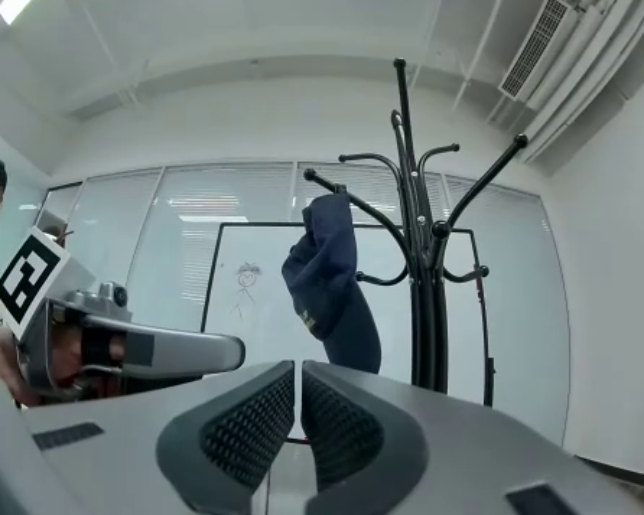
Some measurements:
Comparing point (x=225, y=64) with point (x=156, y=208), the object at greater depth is point (x=225, y=64).
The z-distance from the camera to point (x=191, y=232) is 1.3m.
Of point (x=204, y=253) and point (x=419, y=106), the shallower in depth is point (x=204, y=253).
